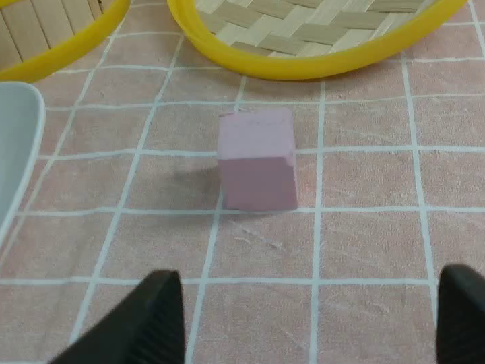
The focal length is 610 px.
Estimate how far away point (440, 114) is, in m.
0.33
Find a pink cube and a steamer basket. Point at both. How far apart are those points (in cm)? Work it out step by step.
Pink cube: pixel (254, 134), depth ≈ 27.4 cm
Steamer basket: pixel (6, 29), depth ≈ 35.7 cm
Gap in the image plane ≈ 16.1 cm
Depth gap = 35.7 - 27.4 = 8.3 cm
Distance = √(gap in the image plane² + depth gap²) = √(16.1² + 8.3²) = 18.1 cm
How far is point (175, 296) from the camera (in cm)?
10.9
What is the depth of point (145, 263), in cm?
27.1
